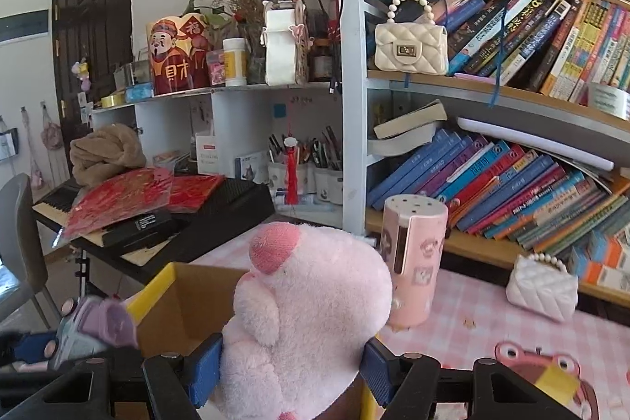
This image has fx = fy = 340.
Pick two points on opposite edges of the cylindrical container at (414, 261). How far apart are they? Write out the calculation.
Actual size ≈ 17.9 cm
Edge pixels: (402, 329), (417, 194)
Apparent size = √((417 − 402)² + (329 − 194)²) = 136 px
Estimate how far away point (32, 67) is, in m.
1.58
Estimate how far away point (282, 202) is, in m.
0.81
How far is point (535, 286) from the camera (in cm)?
41.3
